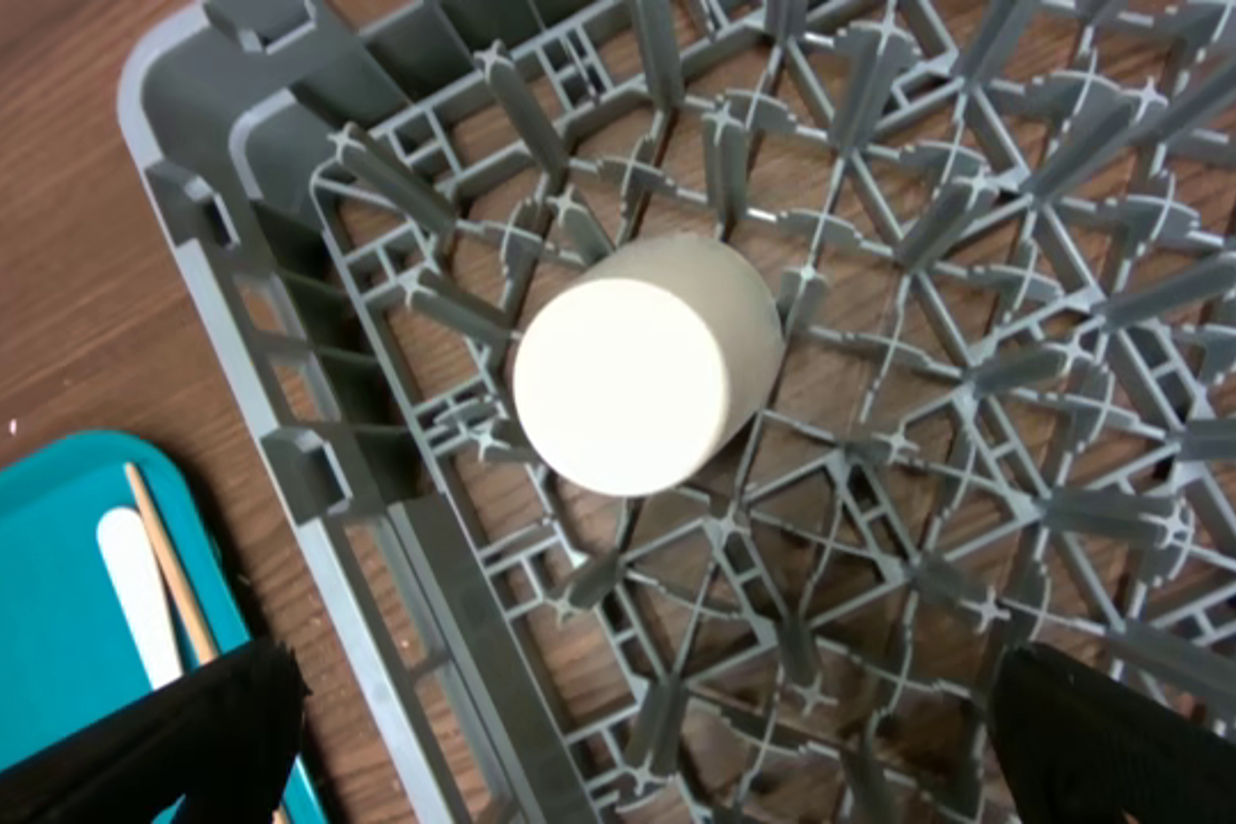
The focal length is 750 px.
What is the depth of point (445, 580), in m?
0.265
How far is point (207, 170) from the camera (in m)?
0.256
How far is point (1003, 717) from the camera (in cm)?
9.4
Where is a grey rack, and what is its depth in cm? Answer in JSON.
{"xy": [1111, 344], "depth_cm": 27.3}
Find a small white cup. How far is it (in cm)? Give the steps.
Pixel: (642, 365)
Edges: (570, 285), (727, 442)
Span in pixels = √((727 − 570)² + (442 − 285)²) = 222 px
True span ≈ 5.6 cm
Distance = focal length × true span / span in pixels = 750 × 5.6 / 222 = 18.9 cm
